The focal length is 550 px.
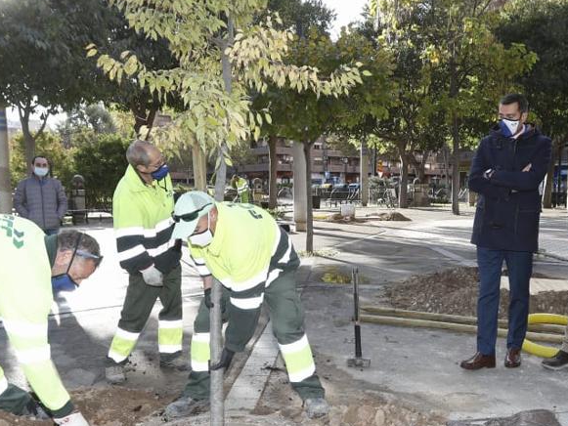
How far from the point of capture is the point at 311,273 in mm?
8772

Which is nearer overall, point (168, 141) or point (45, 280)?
point (45, 280)

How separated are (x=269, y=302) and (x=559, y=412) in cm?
194

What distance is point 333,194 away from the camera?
125 ft

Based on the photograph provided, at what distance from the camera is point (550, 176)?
1008 inches

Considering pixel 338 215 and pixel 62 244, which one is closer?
pixel 62 244

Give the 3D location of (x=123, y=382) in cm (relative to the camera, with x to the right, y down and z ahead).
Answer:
(-120, 128, 423)

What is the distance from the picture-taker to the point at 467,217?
22146 millimetres

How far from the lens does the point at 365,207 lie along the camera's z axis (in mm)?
30212

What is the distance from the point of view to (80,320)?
6.11 m

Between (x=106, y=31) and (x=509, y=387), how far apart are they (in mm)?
11486

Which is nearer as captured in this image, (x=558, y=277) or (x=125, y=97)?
(x=558, y=277)

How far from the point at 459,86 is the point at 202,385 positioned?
61.5 ft

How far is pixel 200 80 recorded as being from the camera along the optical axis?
9.57 feet

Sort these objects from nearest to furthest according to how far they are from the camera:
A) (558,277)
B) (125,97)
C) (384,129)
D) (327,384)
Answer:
(327,384), (558,277), (125,97), (384,129)

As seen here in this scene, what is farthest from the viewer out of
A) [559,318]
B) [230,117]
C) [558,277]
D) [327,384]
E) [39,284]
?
[558,277]

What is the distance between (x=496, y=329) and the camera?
13.5 ft

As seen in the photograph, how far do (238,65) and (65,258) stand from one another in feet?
4.98

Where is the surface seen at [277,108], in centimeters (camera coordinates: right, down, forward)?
(-10, -184, 979)

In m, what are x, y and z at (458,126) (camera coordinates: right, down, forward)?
(7.40, -3.64, 22.86)

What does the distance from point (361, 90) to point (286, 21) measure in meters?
6.74

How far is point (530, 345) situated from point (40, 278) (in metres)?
3.87

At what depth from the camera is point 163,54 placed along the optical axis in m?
13.5
